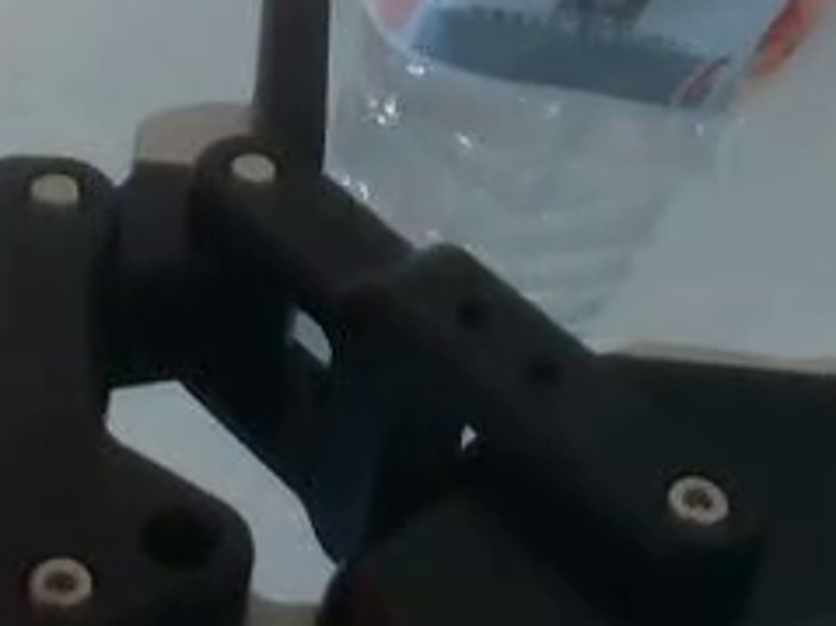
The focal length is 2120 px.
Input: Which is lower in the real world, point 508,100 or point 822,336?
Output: point 822,336
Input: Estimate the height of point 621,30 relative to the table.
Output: 58 mm
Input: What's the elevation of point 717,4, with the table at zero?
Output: 58 mm
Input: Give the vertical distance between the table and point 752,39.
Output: 58 mm
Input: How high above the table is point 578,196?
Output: 59 mm
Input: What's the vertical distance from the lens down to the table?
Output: 210 mm
